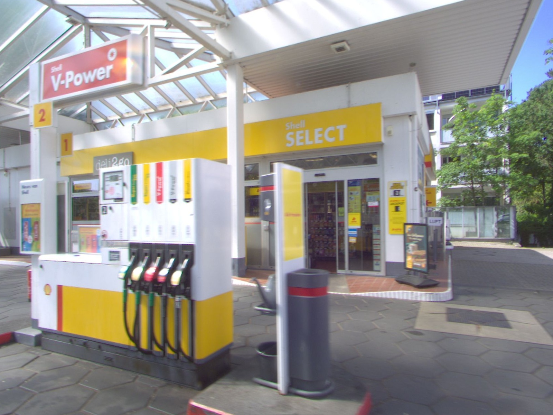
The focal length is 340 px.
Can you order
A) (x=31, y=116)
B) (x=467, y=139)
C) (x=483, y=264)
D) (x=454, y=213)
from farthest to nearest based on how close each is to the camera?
1. (x=454, y=213)
2. (x=467, y=139)
3. (x=483, y=264)
4. (x=31, y=116)

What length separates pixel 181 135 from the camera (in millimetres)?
9764

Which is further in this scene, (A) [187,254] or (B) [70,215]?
(B) [70,215]

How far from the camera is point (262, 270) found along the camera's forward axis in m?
8.65

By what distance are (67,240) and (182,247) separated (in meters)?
2.35

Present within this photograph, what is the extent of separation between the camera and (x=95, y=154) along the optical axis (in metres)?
11.4

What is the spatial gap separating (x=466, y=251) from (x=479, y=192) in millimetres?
8716

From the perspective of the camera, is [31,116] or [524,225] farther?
[524,225]

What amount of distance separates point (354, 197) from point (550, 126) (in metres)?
29.5

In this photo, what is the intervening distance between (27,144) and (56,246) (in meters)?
11.7

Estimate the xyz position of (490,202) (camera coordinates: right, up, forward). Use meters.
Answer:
(15.01, 0.33, 23.32)

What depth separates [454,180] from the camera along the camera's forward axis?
62.7 feet

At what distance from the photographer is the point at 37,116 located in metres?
4.27

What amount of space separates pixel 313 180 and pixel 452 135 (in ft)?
55.0

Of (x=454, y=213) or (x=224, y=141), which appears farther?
(x=454, y=213)

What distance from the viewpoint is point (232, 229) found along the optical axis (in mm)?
3302

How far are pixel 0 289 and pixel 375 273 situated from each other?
8007 millimetres

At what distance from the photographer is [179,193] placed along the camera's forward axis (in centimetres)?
306

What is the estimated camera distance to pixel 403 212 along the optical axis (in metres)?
7.20

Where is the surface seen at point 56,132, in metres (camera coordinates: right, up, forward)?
(-2.82, 0.92, 4.46)

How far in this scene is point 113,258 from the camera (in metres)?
3.44

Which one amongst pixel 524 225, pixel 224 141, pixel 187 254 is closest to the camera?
pixel 187 254

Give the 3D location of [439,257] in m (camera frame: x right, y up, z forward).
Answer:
(4.99, -1.48, 10.20)
